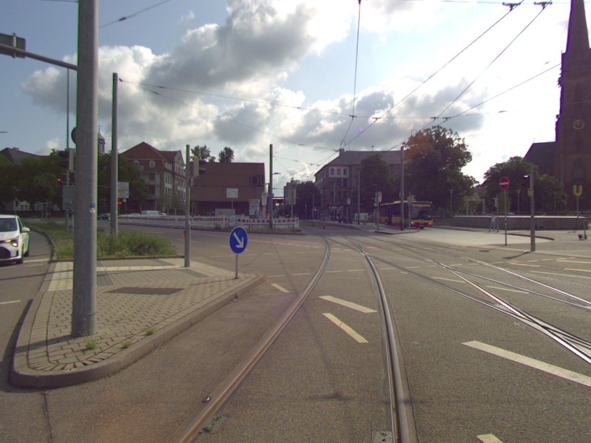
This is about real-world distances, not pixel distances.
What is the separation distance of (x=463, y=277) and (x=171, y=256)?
9260 millimetres

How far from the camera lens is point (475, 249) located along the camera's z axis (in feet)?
64.4

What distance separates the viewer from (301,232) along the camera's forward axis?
32.7m

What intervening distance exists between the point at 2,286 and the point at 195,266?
4.77 meters

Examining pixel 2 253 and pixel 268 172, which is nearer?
pixel 2 253

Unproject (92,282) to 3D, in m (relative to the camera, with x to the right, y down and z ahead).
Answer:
(-4.18, 1.23, 8.91)

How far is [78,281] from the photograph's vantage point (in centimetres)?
922

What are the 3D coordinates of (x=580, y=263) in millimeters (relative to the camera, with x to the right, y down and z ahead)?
(9211, 1302, 13701)

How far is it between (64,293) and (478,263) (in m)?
11.5

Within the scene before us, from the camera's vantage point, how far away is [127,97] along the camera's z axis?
4052 millimetres

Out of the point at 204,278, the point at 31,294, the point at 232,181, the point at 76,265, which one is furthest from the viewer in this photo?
the point at 232,181

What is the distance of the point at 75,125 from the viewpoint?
99.7 feet

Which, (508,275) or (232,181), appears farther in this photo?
(232,181)

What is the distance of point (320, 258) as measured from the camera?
14.8 metres

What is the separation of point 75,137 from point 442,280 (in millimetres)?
28889

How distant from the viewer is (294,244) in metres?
22.2

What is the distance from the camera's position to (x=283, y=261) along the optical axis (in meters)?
13.9

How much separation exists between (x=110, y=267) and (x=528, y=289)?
32.1 feet

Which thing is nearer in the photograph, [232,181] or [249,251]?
[249,251]

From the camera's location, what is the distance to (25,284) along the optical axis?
892 cm

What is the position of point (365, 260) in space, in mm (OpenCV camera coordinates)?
(2326, 1254, 14173)

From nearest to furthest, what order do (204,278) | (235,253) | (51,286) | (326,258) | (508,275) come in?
1. (51,286)
2. (204,278)
3. (508,275)
4. (326,258)
5. (235,253)

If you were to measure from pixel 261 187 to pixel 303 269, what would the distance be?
4076cm
